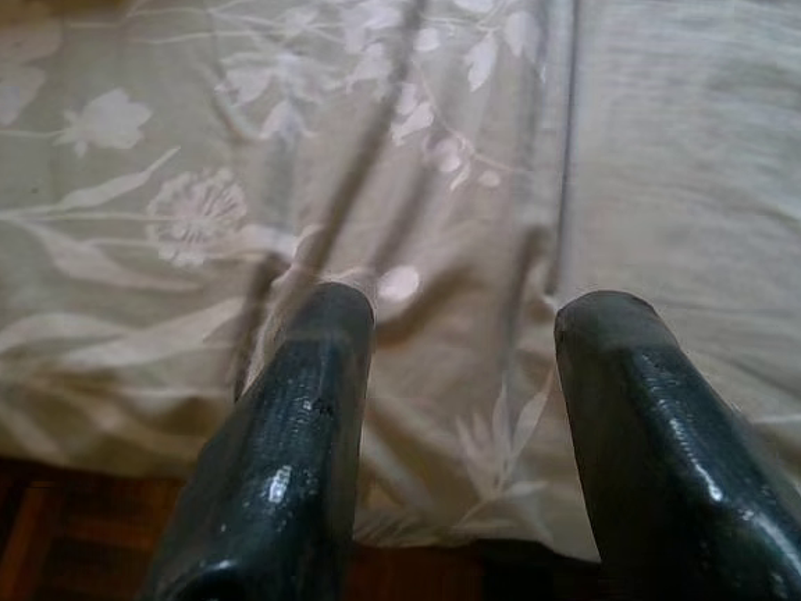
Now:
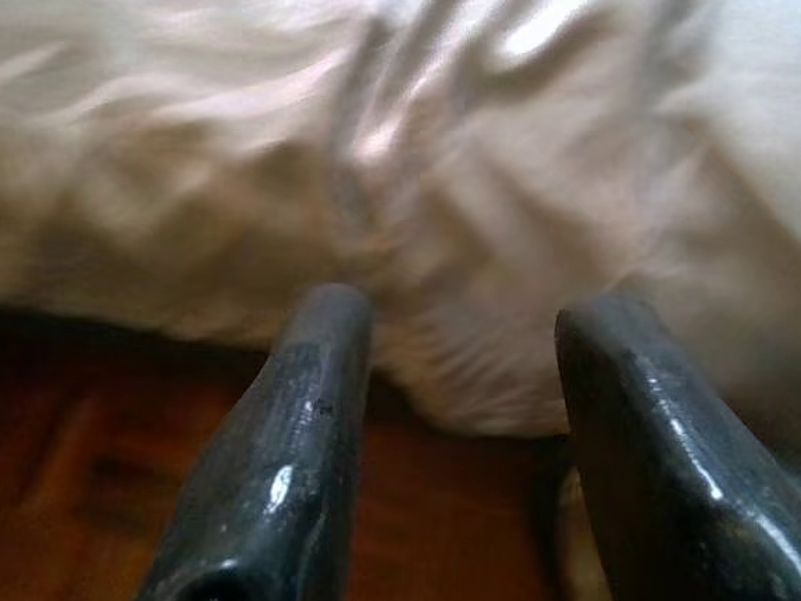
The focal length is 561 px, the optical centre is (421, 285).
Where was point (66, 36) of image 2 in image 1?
out of view
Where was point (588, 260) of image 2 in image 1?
[459, 486]
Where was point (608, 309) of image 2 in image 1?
on the gripper
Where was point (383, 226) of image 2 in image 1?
hidden
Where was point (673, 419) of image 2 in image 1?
on the gripper
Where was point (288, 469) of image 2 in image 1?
on the gripper
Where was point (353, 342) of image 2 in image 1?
on the gripper
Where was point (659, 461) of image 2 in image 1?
on the gripper
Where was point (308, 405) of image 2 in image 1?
on the gripper
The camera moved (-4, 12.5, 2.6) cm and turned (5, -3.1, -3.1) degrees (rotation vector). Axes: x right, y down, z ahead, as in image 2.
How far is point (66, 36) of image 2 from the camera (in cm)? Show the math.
In image 1: out of view, so can't triangulate
Depth by eye ≈ 26.7 cm
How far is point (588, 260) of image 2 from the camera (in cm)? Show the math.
In image 1: (459, 486)
Lens distortion: small
With the camera's turn undone = (459, 486) rotated by (-5, 3.1, 3.1) degrees = (479, 547)
Shift in y = 547 − 260 = 287 px
Pixels from centre = 547 − 285 = 262 px
Depth = (focal length × move down − pixels from centre × move ahead) / shift = (561 × 12.5 − 262 × 2.6) / 287 = (7012.5 − 681.2) / 287 = 6331.3 / 287 = 22.1 cm
